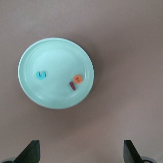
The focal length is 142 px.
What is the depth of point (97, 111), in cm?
47.4
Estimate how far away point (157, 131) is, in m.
0.558
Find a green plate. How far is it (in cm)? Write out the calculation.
Position in the image: (56, 47)
Edges: (18, 73), (93, 73)
Span in pixels = 93 - 18 = 75 px
Physical span: about 19.7 cm
Depth = focal length * physical span / span in pixels = 142 * 19.7 / 75 = 37.3 cm
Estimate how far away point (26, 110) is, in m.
0.429
